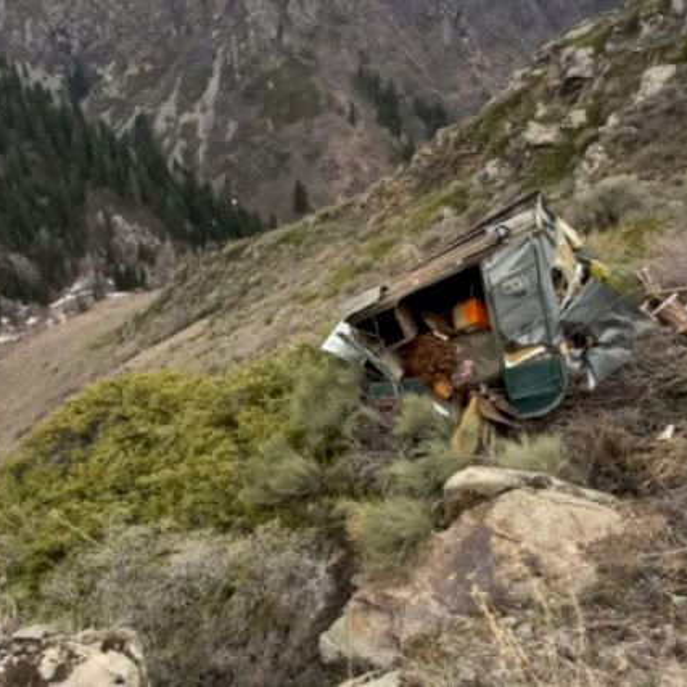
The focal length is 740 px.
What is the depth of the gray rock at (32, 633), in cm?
433.8
